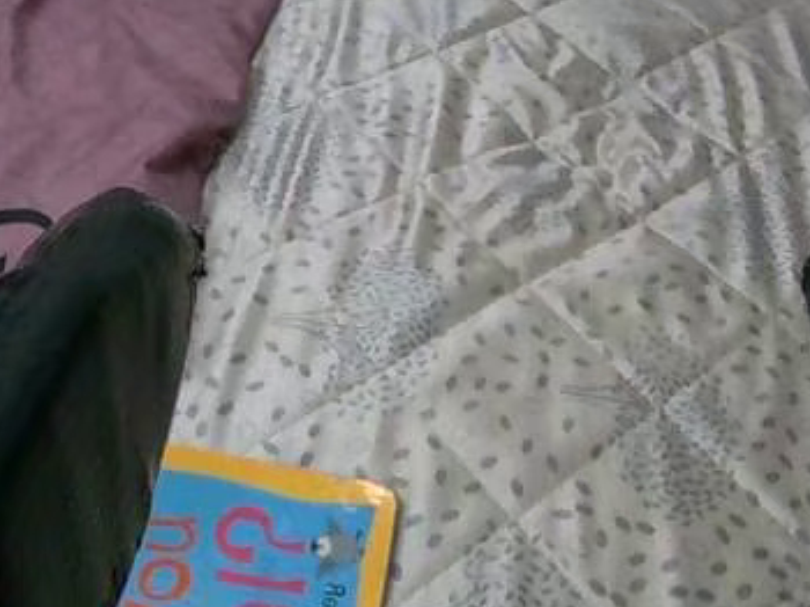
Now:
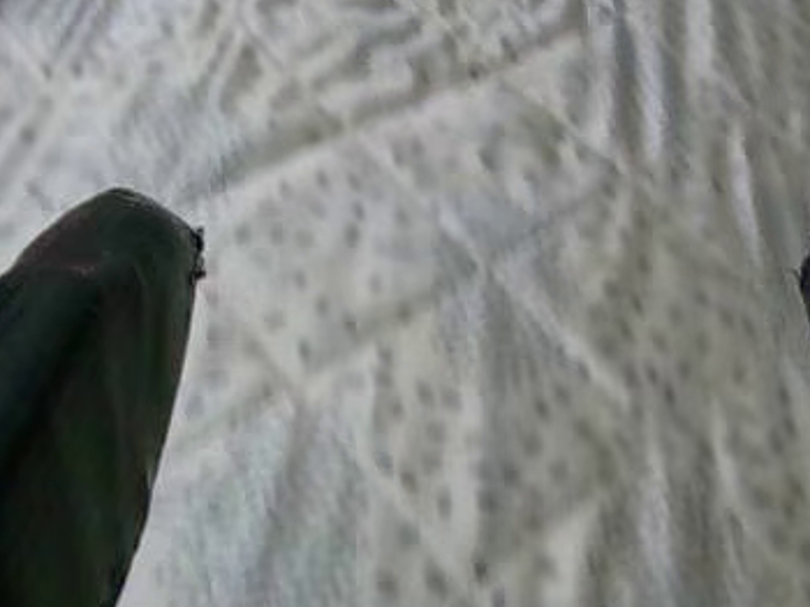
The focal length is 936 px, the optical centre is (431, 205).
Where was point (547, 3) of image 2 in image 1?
[677, 150]
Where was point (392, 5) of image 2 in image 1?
[543, 160]
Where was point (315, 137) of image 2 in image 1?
[498, 290]
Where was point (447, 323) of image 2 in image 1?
[632, 457]
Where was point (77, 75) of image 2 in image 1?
[291, 240]
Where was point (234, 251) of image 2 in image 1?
[447, 399]
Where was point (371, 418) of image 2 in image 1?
[580, 545]
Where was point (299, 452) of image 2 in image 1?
[526, 578]
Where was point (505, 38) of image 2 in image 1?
[645, 186]
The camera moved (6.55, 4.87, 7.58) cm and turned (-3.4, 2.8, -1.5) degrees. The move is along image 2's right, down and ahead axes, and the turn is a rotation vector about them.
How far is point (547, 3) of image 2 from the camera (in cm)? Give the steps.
Match in image 1: (677, 150)
Lens distortion: small
Without the rotation = (677, 150) rotated by (3.4, -2.8, 1.5) degrees = (632, 101)
Disparity in y = 101 - 3 = 98 px
Pixels from centre = 101 - 205 = -104 px
Depth = (focal length * move down - pixels from centre * move ahead) / disparity = (936 * 4.87 - (-104) * 7.58) / 98 = (4558.32 - (-788.32)) / 98 = 5346.64 / 98 = 54.6 cm
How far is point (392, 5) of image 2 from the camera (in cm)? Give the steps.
Match in image 1: (543, 160)
Lens distortion: small
Without the rotation = (543, 160) rotated by (3.4, -2.8, 1.5) degrees = (499, 107)
Disparity in x = 499 - 392 = 107 px
Pixels from centre = 499 - 431 = 68 px
Depth = (focal length * move right - pixels from centre * move ahead) / disparity = (936 * 6.55 - 68 * 7.58) / 107 = (6130.8 - 515.44) / 107 = 5615.36 / 107 = 52.5 cm
